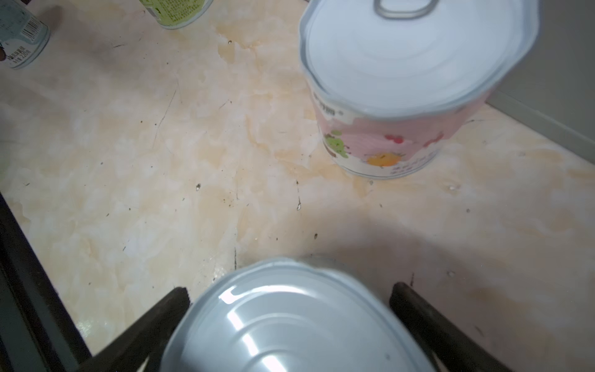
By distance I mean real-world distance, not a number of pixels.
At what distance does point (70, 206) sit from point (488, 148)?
0.987 ft

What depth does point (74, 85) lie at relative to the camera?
0.762 ft

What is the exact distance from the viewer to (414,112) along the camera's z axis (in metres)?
0.064

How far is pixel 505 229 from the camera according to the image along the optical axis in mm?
97

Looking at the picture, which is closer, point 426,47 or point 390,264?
point 426,47

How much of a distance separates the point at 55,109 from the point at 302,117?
0.919 ft

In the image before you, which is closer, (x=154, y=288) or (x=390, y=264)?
(x=390, y=264)

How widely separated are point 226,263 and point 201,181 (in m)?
0.057

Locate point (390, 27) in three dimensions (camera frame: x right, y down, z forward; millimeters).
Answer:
(37, -50, 75)

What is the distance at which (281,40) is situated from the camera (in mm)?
170

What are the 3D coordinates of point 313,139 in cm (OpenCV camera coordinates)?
(1.6, -2.2, 13.7)

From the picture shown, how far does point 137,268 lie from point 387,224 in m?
0.163

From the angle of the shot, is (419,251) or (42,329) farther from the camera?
(42,329)

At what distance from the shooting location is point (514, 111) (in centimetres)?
10.6

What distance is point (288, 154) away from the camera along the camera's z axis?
0.453 feet

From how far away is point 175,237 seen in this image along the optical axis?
0.142 metres

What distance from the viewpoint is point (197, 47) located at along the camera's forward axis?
7.68 inches
